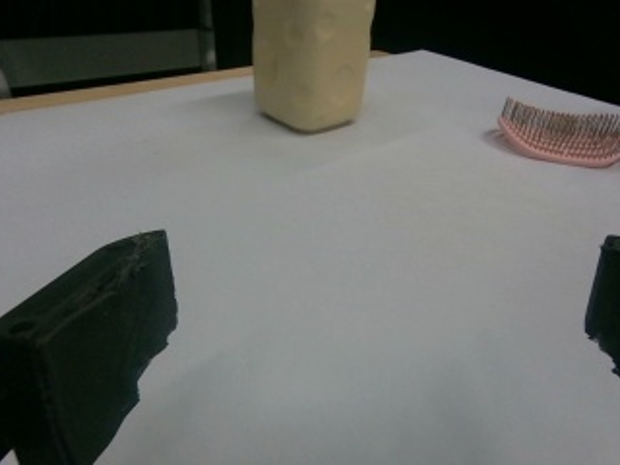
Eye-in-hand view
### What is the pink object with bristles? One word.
Brush

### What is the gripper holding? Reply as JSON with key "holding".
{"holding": null}

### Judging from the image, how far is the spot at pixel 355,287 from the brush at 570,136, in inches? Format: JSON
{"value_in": 11.5}

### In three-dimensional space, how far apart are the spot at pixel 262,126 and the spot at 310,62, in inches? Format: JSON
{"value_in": 3.0}

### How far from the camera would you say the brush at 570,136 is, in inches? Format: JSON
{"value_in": 14.7}

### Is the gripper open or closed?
It is open

